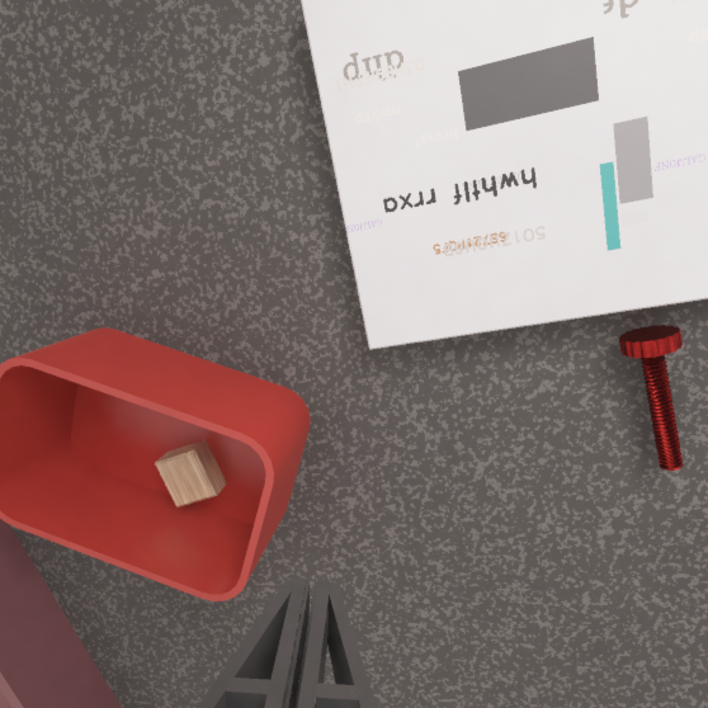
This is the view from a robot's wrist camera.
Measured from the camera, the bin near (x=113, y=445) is 32 cm away.
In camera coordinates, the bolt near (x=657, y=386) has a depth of 24 cm.
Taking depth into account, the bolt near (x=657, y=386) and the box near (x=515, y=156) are 12 cm apart.
